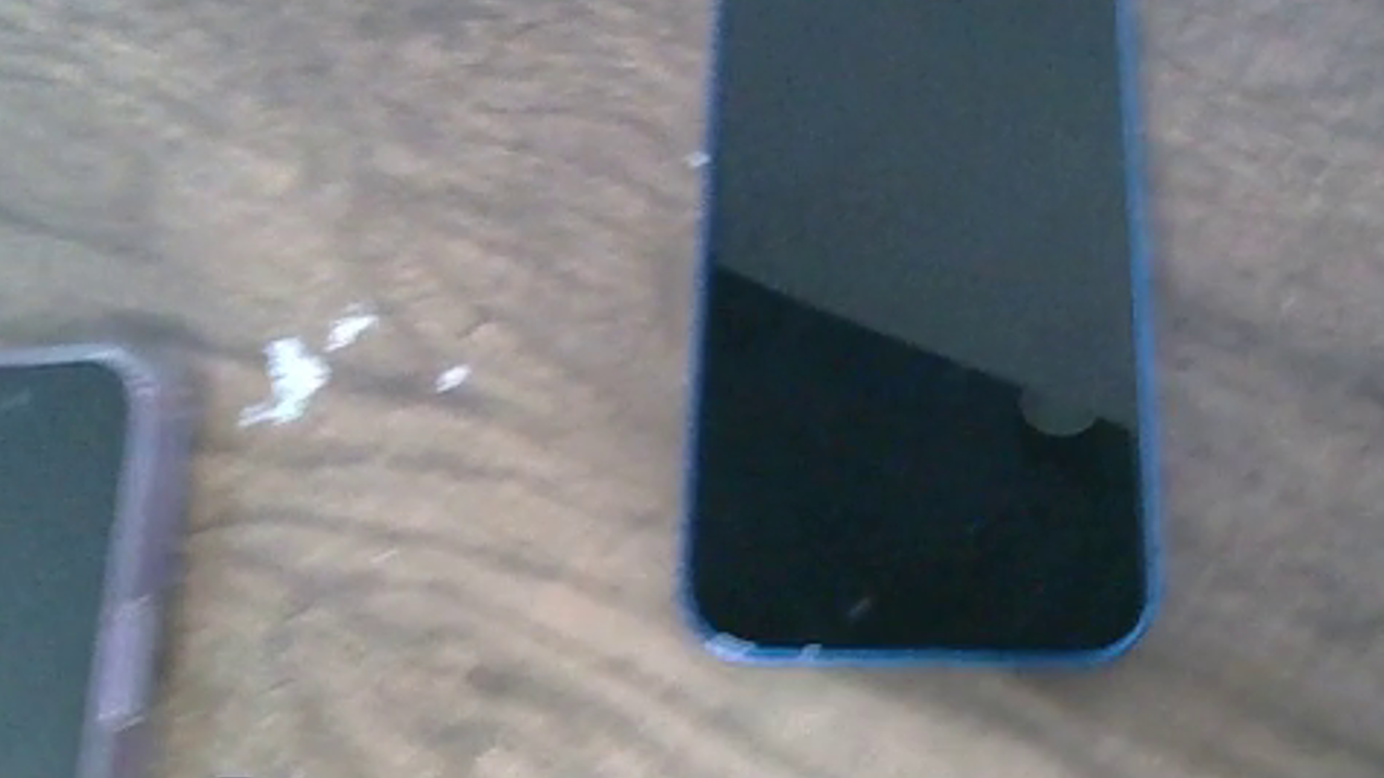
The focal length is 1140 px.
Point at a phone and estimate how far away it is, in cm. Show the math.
Pixel: (922, 453)
Opposite edges: (703, 246), (1143, 246)
Span in the image = 1143 - 703 = 440 px
True span ~ 7.1 cm
Distance from the camera = focal length * true span / span in the image = 1140 * 7.1 / 440 = 18.4 cm
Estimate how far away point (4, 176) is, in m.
0.238
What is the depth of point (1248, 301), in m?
0.179
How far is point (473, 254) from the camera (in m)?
0.209
